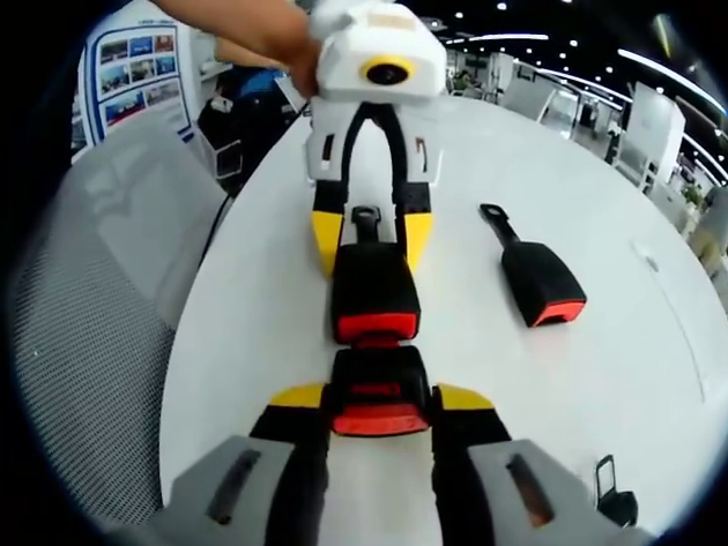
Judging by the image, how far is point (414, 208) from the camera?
165mm

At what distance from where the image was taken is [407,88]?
0.11 metres

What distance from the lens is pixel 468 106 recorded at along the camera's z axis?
819 mm

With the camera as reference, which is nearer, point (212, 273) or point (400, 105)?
point (400, 105)

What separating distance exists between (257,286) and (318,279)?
5.1cm

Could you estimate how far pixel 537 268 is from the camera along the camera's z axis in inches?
5.61

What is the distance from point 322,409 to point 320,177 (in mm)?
140

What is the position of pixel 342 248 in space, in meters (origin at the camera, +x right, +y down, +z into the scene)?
(-0.015, -0.017, 0.172)

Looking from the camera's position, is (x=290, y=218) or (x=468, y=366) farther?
(x=290, y=218)

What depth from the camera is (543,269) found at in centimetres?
14.1

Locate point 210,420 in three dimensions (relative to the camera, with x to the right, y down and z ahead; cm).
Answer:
(-9.8, 9.2, 11.0)

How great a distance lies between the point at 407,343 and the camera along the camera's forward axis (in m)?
0.14

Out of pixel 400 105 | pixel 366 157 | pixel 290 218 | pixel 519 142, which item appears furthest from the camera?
pixel 519 142

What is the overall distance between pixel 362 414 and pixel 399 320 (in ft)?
0.17

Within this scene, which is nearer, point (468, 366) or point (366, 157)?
point (468, 366)

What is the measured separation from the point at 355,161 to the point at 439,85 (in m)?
0.24

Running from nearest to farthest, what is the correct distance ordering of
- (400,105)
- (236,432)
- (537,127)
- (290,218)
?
1. (236,432)
2. (400,105)
3. (290,218)
4. (537,127)

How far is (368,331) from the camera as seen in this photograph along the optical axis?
5.08 inches

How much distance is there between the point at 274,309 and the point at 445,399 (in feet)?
0.42

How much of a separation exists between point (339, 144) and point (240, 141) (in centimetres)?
127.4

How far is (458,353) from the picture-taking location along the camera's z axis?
136 mm

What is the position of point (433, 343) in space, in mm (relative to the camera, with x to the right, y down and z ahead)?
(43, 44, 142)

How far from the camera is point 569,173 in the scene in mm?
344
